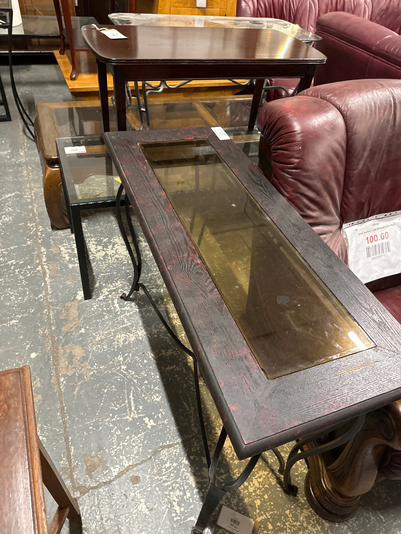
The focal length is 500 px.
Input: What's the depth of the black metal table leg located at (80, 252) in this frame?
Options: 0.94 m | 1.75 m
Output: 1.75 m
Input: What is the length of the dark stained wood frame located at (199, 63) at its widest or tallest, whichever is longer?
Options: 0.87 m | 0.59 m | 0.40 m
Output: 0.87 m
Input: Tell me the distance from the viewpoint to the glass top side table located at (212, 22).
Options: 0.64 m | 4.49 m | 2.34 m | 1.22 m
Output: 2.34 m
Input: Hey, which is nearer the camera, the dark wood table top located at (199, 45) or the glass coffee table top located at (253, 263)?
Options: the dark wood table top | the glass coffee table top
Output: the glass coffee table top
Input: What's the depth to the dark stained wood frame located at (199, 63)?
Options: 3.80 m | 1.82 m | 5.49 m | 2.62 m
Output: 1.82 m
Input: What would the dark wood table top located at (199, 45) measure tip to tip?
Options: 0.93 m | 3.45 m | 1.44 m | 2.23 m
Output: 0.93 m
